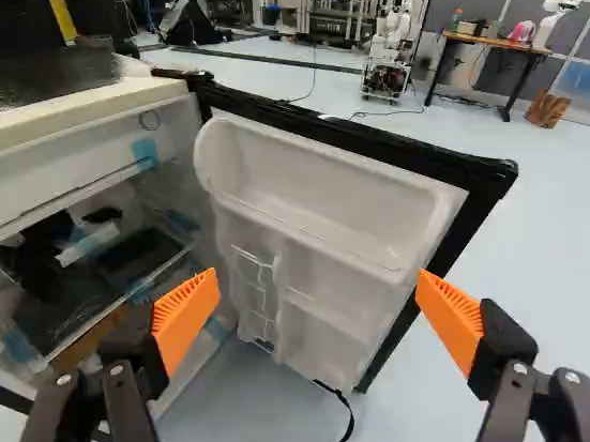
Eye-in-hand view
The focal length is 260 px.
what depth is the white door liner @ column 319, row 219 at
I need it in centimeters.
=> 44.0 cm.
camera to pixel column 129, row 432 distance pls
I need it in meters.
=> 0.087 m.
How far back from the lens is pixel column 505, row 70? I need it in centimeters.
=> 282.5 cm.
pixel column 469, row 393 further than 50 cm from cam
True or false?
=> True.
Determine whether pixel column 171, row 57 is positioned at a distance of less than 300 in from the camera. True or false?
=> True.
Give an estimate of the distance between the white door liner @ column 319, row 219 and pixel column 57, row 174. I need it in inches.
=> 15.7 in.
